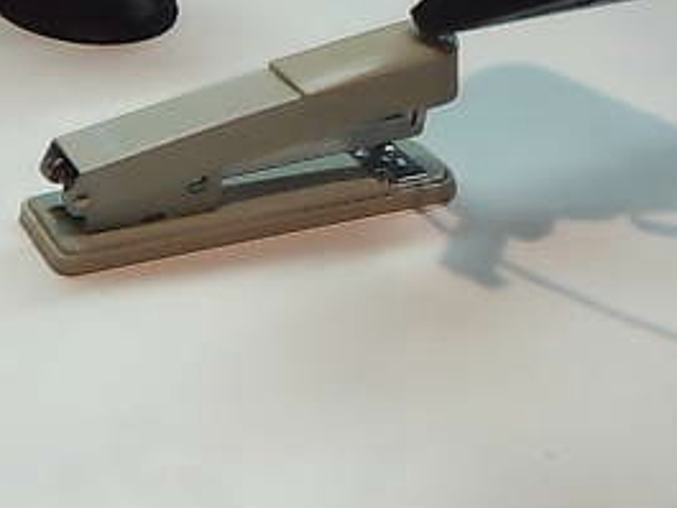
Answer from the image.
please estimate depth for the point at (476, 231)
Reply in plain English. Measured from the camera, the point at (476, 231) is 16.4 inches away.
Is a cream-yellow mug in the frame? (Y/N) N.
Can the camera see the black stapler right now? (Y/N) N.
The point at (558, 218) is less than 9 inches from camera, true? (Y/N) N.
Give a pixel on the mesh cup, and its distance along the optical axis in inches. The camera can't see the mesh cup from here.
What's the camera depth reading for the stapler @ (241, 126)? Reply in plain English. The stapler @ (241, 126) has a depth from the camera of 14.3 inches.
